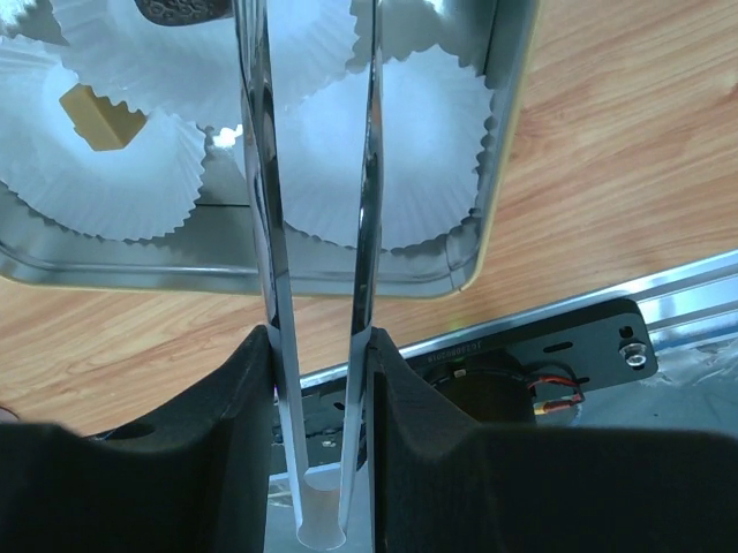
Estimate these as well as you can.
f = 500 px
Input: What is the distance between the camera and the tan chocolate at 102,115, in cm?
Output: 16.4 centimetres.
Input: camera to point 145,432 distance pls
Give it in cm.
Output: 7.0 centimetres.
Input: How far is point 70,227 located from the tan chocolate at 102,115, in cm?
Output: 6.0 centimetres.
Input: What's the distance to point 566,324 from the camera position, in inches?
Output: 10.8 inches.
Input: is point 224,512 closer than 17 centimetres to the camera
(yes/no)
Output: Yes.
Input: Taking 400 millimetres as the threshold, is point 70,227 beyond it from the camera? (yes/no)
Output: No.
